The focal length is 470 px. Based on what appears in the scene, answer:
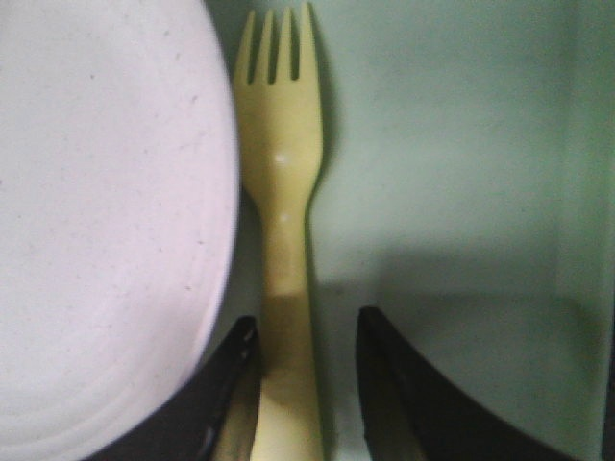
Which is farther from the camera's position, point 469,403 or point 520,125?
point 520,125

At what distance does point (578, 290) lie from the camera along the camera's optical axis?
0.11m

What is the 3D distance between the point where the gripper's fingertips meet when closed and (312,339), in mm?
11

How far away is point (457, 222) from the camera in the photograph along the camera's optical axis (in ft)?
0.39

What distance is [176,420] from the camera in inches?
2.82

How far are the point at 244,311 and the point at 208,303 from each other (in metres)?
0.02

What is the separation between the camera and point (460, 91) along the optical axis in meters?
0.12

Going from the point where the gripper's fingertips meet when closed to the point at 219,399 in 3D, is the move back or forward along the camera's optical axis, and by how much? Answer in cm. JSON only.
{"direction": "back", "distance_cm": 3.9}

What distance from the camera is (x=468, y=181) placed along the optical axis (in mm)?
119

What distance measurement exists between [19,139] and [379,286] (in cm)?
11.9

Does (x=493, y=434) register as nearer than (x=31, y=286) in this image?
Yes

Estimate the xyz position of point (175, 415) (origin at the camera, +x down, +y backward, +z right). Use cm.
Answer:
(3.0, -7.3, -2.0)

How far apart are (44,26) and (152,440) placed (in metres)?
0.13

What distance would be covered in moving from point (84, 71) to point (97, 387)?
9.4 cm

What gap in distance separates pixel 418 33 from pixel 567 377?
3.61 inches

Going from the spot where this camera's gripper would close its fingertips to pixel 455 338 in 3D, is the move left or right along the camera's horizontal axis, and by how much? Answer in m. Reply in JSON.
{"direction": "right", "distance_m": 0.035}

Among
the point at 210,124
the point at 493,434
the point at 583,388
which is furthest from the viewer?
the point at 210,124

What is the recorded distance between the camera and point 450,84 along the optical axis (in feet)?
0.39

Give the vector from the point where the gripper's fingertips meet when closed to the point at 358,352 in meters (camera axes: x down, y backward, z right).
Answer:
(0.000, 0.004, 0.010)

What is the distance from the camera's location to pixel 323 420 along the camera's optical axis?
0.13 meters

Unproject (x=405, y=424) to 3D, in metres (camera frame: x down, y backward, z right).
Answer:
(0.030, -0.070, 0.015)

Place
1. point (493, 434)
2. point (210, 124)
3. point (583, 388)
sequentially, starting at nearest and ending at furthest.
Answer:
point (493, 434)
point (583, 388)
point (210, 124)

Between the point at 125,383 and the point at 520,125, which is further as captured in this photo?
the point at 125,383

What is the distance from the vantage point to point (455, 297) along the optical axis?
0.392 ft

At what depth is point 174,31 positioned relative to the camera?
0.435ft

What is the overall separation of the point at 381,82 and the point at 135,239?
0.08m

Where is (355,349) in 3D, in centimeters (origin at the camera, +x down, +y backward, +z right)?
(3.4, -12.5, 1.3)
